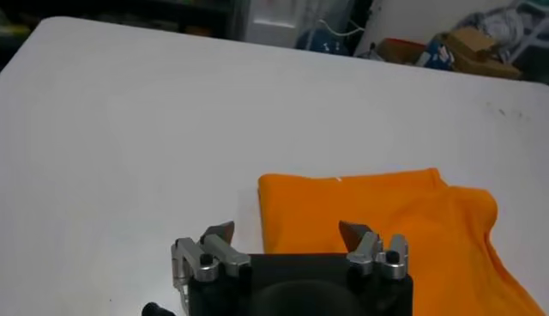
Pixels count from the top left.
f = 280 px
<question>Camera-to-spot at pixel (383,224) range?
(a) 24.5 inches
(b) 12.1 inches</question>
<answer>(b) 12.1 inches</answer>
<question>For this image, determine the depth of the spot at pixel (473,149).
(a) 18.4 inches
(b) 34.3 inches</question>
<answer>(a) 18.4 inches</answer>
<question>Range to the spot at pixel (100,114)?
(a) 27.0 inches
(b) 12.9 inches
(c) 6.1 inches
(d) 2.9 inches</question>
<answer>(b) 12.9 inches</answer>
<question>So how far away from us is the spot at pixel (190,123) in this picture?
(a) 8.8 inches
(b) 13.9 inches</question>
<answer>(b) 13.9 inches</answer>
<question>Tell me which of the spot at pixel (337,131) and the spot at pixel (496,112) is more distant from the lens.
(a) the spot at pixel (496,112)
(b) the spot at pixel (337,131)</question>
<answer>(a) the spot at pixel (496,112)</answer>
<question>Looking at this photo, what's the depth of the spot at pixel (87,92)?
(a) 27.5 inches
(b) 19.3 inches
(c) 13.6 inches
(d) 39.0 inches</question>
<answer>(c) 13.6 inches</answer>
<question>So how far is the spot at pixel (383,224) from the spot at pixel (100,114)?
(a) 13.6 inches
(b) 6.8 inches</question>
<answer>(a) 13.6 inches</answer>
